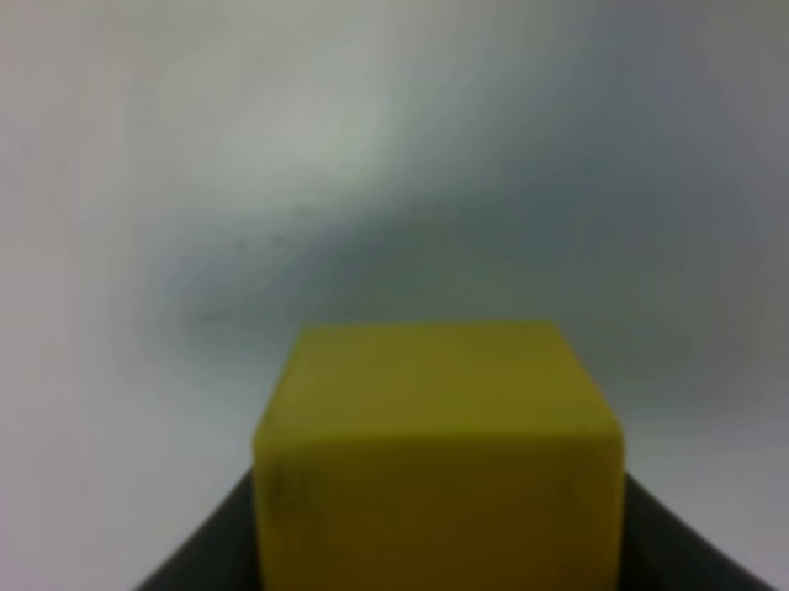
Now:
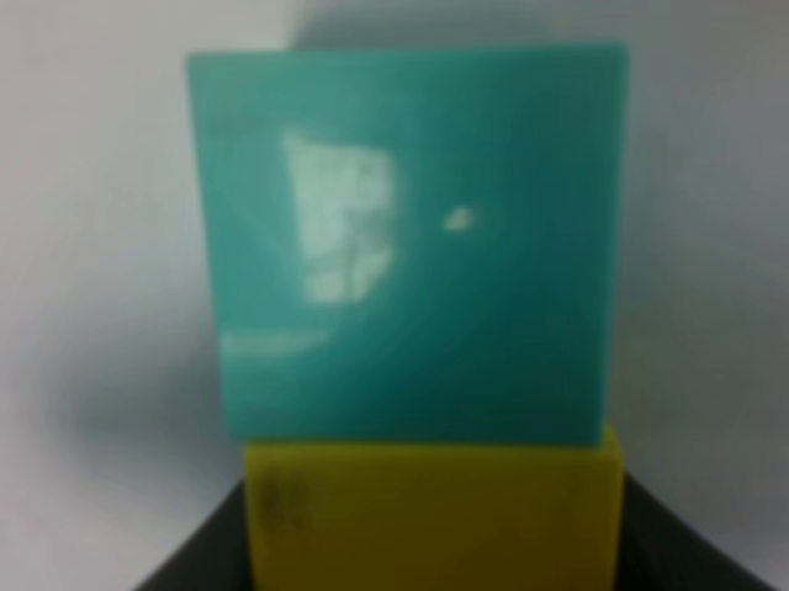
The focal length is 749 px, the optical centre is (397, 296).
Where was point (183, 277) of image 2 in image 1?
out of view
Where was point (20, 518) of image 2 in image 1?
out of view
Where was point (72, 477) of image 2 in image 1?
out of view
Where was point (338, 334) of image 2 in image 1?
out of view
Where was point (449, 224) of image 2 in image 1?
out of view
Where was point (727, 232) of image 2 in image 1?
out of view
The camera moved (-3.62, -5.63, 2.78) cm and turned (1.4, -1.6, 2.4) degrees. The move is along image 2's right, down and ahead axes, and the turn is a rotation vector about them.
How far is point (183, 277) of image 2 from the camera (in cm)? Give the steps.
In image 1: out of view, so can't triangulate
Depth by eye: about 11.8 cm
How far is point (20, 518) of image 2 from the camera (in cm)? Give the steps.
In image 1: out of view, so can't triangulate
Depth by eye: about 13.3 cm
